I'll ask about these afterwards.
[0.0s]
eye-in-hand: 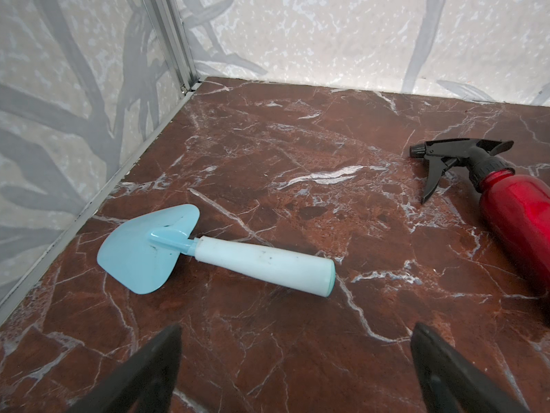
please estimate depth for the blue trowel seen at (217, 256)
about 16.8 centimeters
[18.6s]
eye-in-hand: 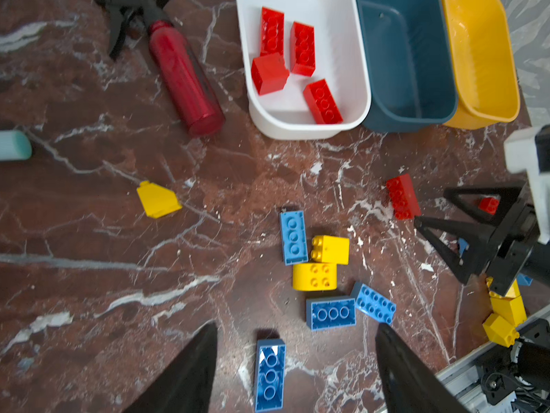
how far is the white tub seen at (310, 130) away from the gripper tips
about 22.5 centimeters
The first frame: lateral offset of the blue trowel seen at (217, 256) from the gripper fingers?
left 5.6 centimeters
